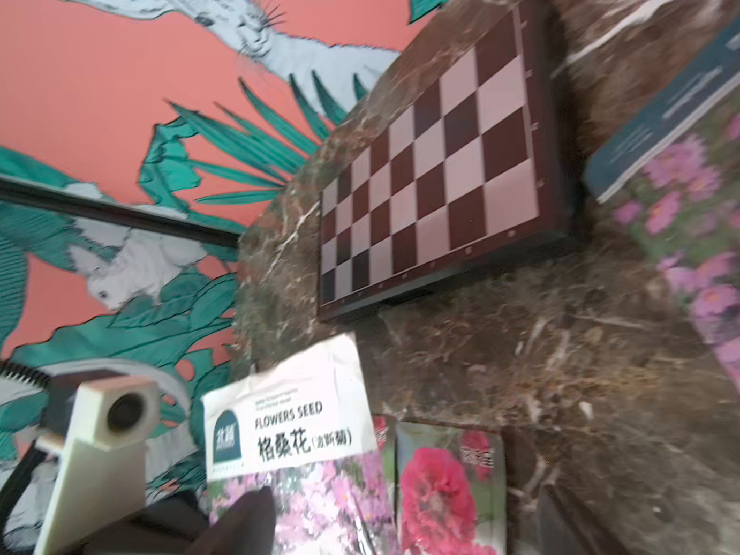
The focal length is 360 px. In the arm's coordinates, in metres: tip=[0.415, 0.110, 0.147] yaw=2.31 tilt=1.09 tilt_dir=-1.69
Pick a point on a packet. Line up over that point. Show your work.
Packet: pixel (452, 524)
Spot straight below the gripper: (616, 466)
Error right in the picture ≈ -0.110 m
Error up in the picture ≈ -0.045 m
Picture right, in the arm's axes = (cos(yaw), sin(yaw)) = (cos(2.31), sin(2.31)) = (-0.674, 0.739)
Picture up, in the arm's axes = (-sin(yaw), cos(yaw)) = (-0.739, -0.674)
Move = error right × picture right + error up × picture up = -0.110 × (-0.674, 0.739) + (-0.045) × (-0.739, -0.674) = (0.107, -0.051) m
Target = tip + move = (0.415, 0.110) + (0.107, -0.051) = (0.522, 0.059) m
Length of the move = √(0.107² + (-0.051)²) = 0.119 m
Lined up before the move (within 0.02 m)? 0.119 ≥ 0.02, so no
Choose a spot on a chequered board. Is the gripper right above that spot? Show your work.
Chequered board: pixel (448, 189)
Spot straight below the gripper: (616, 466)
Error right in the picture ≈ -0.069 m
Error up in the picture ≈ 0.160 m
Picture right, in the arm's axes = (cos(yaw), sin(yaw)) = (cos(2.31), sin(2.31)) = (-0.674, 0.739)
Picture up, in the arm's axes = (-sin(yaw), cos(yaw)) = (-0.739, -0.674)
Move = error right × picture right + error up × picture up = -0.069 × (-0.674, 0.739) + 0.160 × (-0.739, -0.674) = (-0.072, -0.159) m
Target = tip + move = (0.415, 0.110) + (-0.072, -0.159) = (0.343, -0.049) m
Length of the move = √((-0.072)² + (-0.159)²) = 0.175 m
Lined up (within 0.02 m)? 0.175 ≥ 0.02, so no
